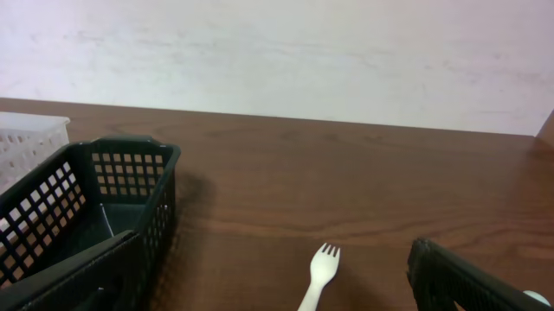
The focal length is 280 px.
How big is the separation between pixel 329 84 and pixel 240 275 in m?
0.421

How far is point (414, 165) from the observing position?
0.481m

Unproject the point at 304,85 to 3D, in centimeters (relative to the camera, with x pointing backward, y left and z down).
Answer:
(-57.4, -6.1, -14.2)

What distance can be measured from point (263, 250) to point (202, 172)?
172 mm

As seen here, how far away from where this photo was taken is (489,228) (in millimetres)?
358

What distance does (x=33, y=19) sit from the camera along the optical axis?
54.8 centimetres

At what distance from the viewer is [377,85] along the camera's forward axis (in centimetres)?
57.2

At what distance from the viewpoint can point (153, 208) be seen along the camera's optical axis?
240 millimetres

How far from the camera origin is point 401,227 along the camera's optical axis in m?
0.350

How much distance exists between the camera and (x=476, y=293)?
0.063m

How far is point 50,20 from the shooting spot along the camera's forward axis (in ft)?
1.788

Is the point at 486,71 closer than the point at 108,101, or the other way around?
the point at 486,71

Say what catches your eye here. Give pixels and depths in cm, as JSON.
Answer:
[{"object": "black basket", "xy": [86, 207], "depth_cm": 33.0}]

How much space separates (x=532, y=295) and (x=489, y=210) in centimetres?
13.6

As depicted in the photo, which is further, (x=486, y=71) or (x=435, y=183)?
(x=486, y=71)

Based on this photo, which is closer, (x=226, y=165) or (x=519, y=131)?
(x=226, y=165)

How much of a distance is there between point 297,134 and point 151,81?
1.070 ft

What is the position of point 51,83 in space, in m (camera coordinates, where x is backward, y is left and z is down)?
(-0.612, 0.491, -0.156)
